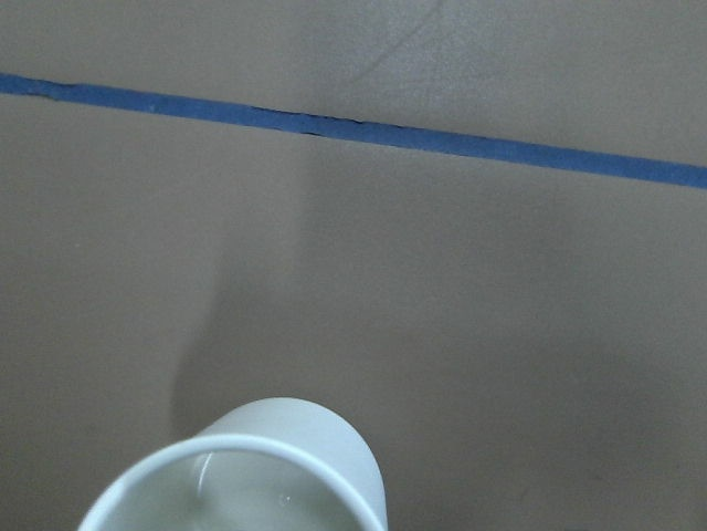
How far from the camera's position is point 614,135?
23.4 cm

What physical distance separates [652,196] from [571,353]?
0.080 m

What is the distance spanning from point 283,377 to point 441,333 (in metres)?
0.074

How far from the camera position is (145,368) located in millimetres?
234

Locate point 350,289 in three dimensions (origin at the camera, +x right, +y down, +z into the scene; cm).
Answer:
(-0.2, 1.2, 23.3)

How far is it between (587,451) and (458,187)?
0.130m

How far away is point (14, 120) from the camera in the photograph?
24.5 cm

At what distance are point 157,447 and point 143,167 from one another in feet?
0.424

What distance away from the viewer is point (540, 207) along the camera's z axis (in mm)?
233

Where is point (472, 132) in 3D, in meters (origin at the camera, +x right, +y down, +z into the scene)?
(0.054, -0.061, 0.237)

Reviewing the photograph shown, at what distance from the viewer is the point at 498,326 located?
23.0 cm

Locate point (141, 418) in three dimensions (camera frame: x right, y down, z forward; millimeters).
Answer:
(-97, 70, 232)

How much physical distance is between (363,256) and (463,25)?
119mm

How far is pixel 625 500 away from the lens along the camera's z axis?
0.726 ft

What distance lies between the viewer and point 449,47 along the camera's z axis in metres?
0.241

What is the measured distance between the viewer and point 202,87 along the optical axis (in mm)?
243

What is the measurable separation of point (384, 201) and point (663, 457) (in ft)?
0.545

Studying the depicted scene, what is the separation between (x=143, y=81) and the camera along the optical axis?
0.803 feet
